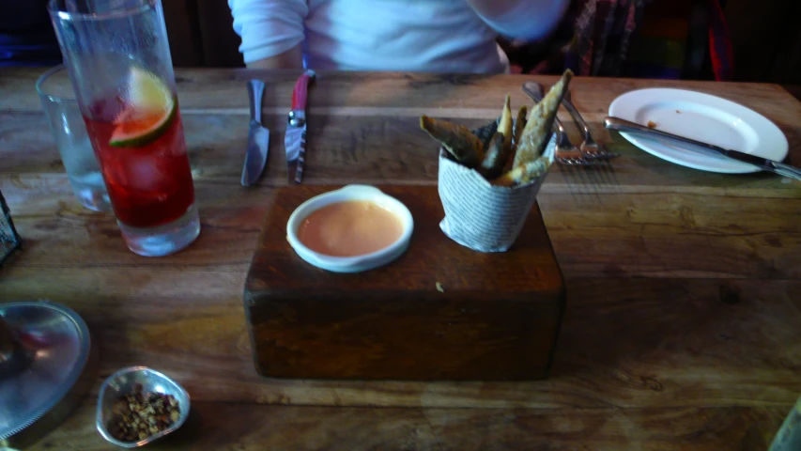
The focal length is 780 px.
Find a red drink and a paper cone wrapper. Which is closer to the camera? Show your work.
Red drink: at (143, 167), depth ≈ 57.0 cm
Paper cone wrapper: at (485, 202), depth ≈ 49.6 cm
Compare the depths: 49.6 < 57.0
Closer: paper cone wrapper
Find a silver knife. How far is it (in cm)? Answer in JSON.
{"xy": [707, 148], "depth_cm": 72.3}
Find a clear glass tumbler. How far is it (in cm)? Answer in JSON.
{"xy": [72, 139], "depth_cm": 63.9}
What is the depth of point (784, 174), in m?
0.69
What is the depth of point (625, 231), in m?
0.64
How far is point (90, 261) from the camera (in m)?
0.60
